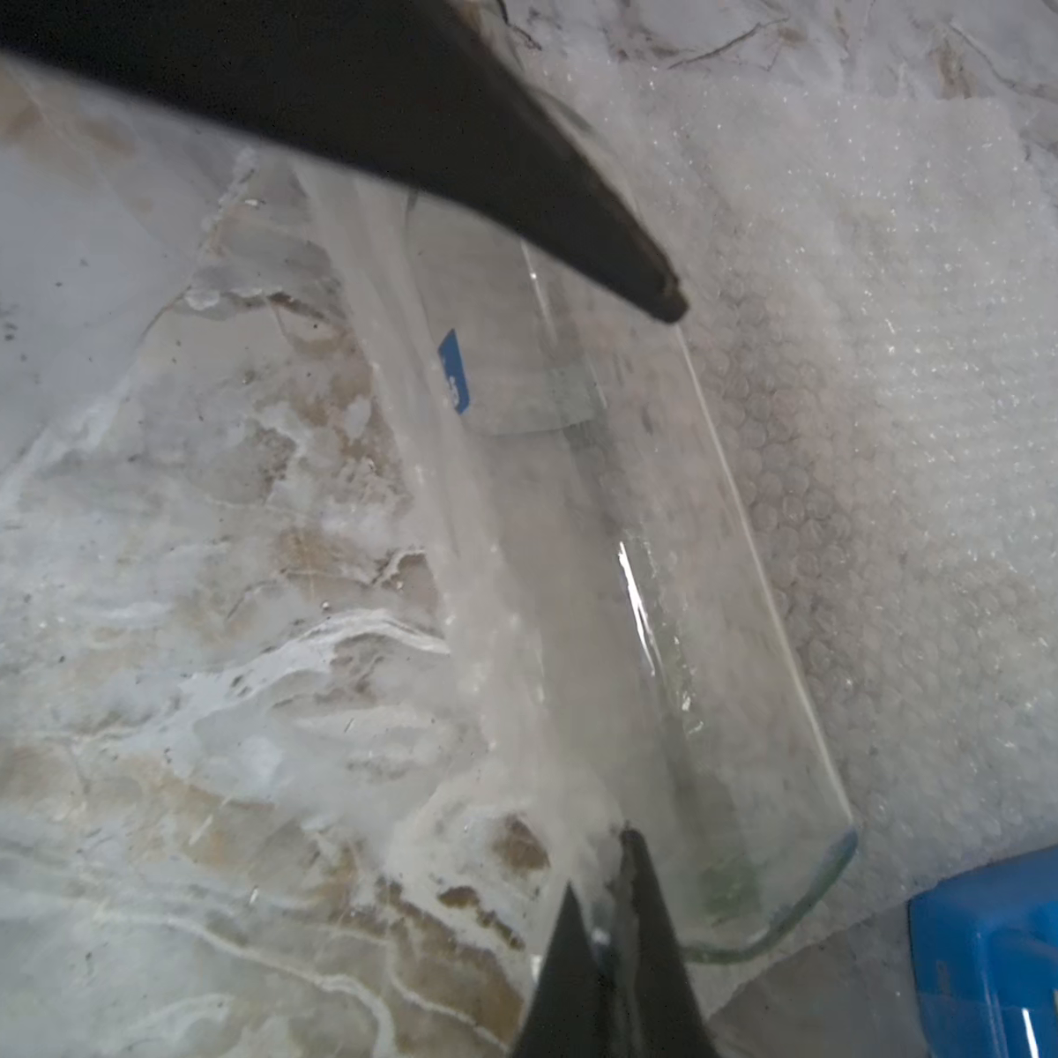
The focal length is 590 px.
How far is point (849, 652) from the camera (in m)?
0.207
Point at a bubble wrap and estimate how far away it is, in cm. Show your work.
Pixel: (1010, 641)
Opposite edges: (814, 90), (1017, 848)
Span in pixels = sqrt((1017 - 814)^2 + (848 - 90)^2) = 785 px
Actual span ≈ 31.2 cm
Distance = focal length * actual span / span in pixels = 590 * 31.2 / 785 = 23.4 cm
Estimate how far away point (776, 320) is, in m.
0.238
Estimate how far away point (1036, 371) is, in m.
0.278
